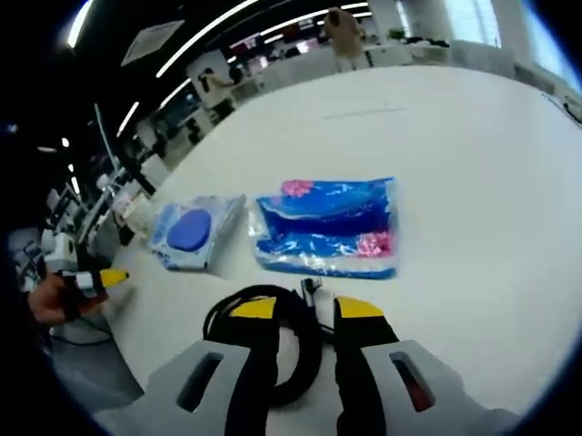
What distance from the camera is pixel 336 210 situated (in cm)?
16.2

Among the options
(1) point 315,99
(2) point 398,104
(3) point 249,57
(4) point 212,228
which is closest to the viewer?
(4) point 212,228

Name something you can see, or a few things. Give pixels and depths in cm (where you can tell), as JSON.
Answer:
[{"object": "coiled black cable", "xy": [312, 351]}, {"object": "oval panel", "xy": [192, 231], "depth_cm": 24.9}]

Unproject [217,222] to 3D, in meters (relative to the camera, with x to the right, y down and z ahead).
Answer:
(-0.110, 0.012, 0.243)

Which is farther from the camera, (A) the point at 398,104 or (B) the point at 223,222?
(A) the point at 398,104

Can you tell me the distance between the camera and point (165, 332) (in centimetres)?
15.9

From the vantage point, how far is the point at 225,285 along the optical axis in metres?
0.180

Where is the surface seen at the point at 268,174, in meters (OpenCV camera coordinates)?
(-0.048, -0.059, 0.289)

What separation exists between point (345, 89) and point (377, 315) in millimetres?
601

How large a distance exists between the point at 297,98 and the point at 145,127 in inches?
173.12

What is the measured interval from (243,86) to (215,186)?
2652 millimetres

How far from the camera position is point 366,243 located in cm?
15.3

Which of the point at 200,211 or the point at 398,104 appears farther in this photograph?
the point at 398,104

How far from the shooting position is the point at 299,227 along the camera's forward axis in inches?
7.07

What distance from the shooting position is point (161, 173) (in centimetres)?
151.1

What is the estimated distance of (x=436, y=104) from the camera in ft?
0.906

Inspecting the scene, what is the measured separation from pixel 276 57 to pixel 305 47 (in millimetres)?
603

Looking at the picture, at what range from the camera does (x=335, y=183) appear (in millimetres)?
215
